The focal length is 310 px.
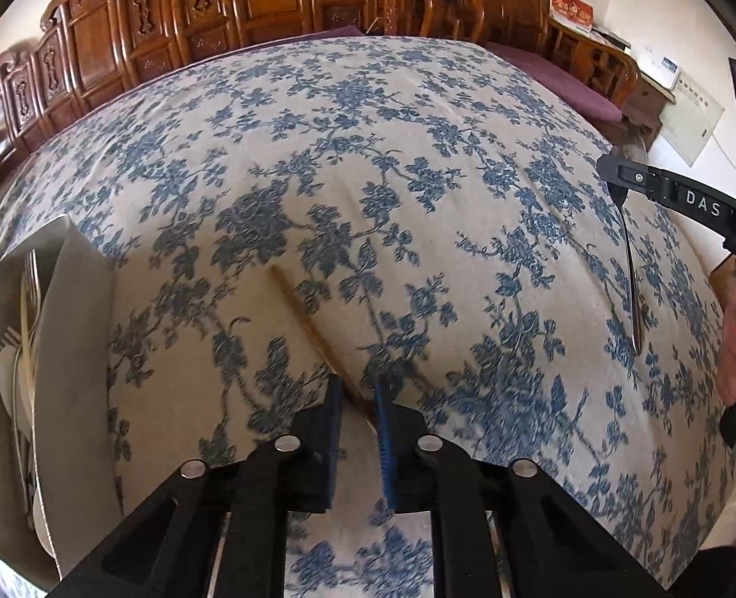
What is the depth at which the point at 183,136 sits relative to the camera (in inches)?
9.15

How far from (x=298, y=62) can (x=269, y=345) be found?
39.9cm

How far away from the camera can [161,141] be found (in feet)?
0.76

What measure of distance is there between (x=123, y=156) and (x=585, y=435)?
1.473 ft

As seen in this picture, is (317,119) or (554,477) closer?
(554,477)

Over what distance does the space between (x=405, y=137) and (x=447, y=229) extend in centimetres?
10.1

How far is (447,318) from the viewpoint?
14.7cm

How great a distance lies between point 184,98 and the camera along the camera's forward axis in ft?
0.94

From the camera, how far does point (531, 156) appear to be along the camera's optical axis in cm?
22.5

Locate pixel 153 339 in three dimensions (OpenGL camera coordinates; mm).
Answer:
(-114, -21, -135)

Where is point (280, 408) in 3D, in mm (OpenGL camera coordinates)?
(-38, -47, -123)

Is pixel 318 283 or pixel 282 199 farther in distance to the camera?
pixel 282 199

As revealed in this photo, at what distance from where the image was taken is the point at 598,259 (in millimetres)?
171

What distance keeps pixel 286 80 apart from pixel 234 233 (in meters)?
0.25

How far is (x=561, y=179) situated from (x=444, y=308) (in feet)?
0.58

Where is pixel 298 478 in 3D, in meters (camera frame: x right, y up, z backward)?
(-0.017, -0.046, -0.068)

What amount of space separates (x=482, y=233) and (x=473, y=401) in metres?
0.10

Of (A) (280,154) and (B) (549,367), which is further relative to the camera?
(A) (280,154)

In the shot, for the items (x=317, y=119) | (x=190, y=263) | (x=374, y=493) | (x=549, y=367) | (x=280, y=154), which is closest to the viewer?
(x=374, y=493)

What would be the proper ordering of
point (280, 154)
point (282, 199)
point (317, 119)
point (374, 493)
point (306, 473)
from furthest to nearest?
1. point (317, 119)
2. point (280, 154)
3. point (282, 199)
4. point (374, 493)
5. point (306, 473)

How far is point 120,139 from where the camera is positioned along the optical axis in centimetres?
24.7

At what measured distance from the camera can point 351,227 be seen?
6.78 inches

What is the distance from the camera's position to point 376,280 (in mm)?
156
